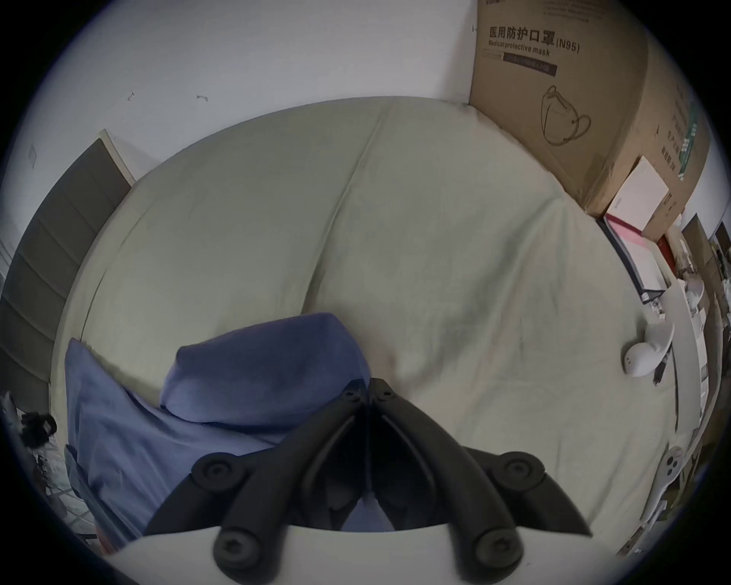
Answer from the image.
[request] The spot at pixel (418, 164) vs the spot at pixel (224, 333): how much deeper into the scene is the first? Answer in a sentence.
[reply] With the spot at pixel (224, 333) set to zero depth, the spot at pixel (418, 164) sits at 3.8 inches.
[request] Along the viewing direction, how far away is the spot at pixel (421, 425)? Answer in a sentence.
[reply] The camera sees the spot at pixel (421, 425) at a depth of 2.6 inches.
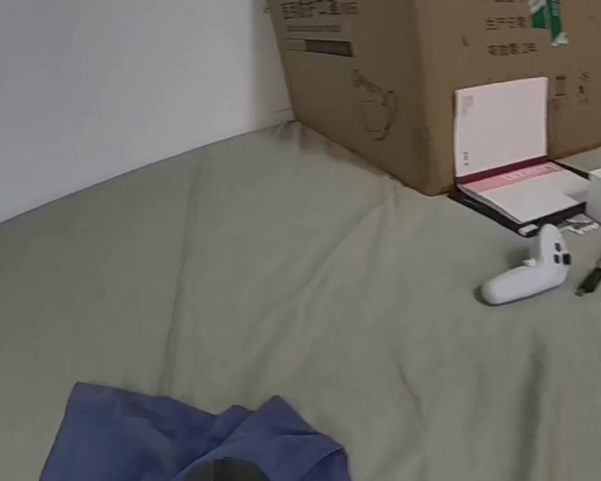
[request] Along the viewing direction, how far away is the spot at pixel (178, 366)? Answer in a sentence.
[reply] The camera sees the spot at pixel (178, 366) at a depth of 16.1 inches.
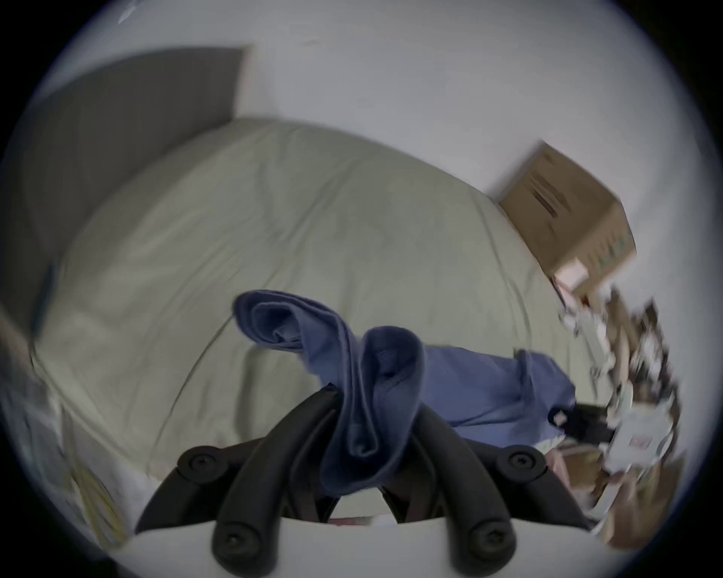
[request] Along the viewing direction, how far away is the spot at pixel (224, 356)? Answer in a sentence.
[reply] The camera sees the spot at pixel (224, 356) at a depth of 8.0 inches.
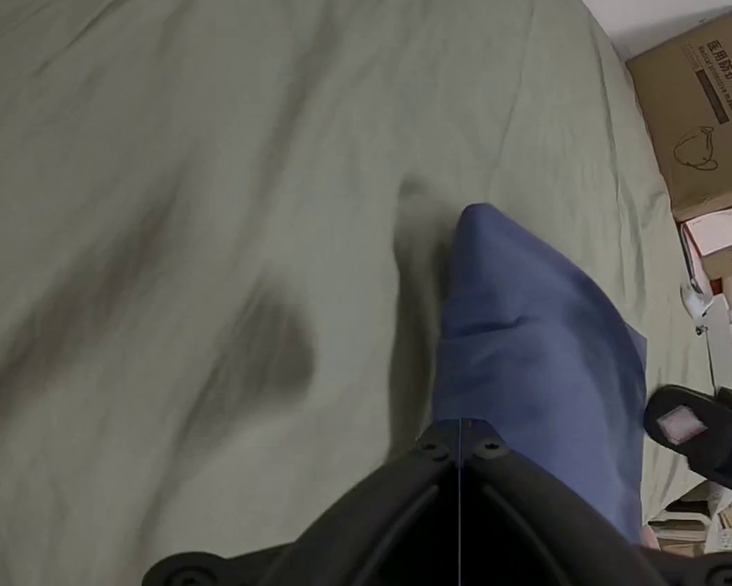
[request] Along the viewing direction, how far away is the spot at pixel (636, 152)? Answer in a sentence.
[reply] The camera sees the spot at pixel (636, 152) at a depth of 22.5 inches.
